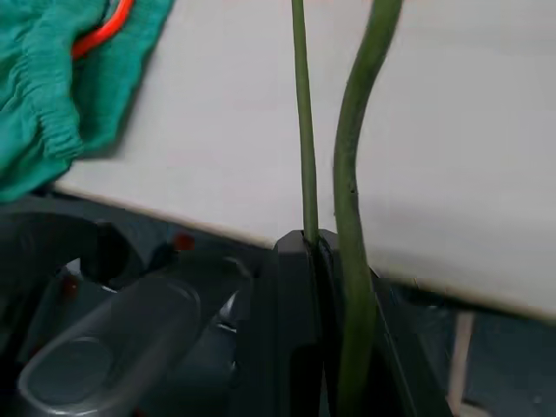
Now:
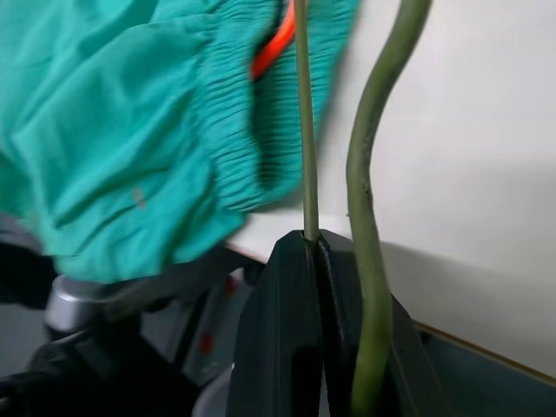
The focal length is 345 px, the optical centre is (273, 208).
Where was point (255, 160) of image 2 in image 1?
[77, 119]
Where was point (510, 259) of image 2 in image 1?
[244, 183]
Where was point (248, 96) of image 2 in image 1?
[70, 69]
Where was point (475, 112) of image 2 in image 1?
[230, 98]
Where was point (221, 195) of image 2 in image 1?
[47, 144]
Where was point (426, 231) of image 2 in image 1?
[199, 170]
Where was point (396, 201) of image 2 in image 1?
[182, 152]
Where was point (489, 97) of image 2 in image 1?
[238, 90]
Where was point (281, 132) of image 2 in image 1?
[99, 100]
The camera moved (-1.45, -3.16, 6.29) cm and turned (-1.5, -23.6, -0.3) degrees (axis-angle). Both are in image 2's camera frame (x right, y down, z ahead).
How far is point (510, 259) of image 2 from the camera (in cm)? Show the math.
Match in image 1: (244, 183)
Lens distortion: small
Without the rotation = (244, 183) rotated by (1.5, 23.6, 0.3) degrees = (391, 172)
Shift in x = 391 - 510 = -119 px
Pixels from centre = 391 - 273 = 118 px
Depth = (focal length × move right - pixels from centre × move ahead) / shift = (345 × (-1.45) - 118 × 6.29) / (-119) = (-500.25 - 742.22) / (-119) = -1242.47 / (-119) = 10.4 cm
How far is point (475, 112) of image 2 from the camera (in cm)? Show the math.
Match in image 1: (230, 98)
Lens distortion: small
Without the rotation = (230, 98) rotated by (1.5, 23.6, 0.3) degrees = (376, 84)
Shift in x = 376 - 475 = -99 px
Pixels from centre = 376 - 273 = 103 px
Depth = (focal length × move right - pixels from centre × move ahead) / shift = (345 × (-1.45) - 103 × 6.29) / (-99) = (-500.25 - 647.87) / (-99) = -1148.12 / (-99) = 11.6 cm
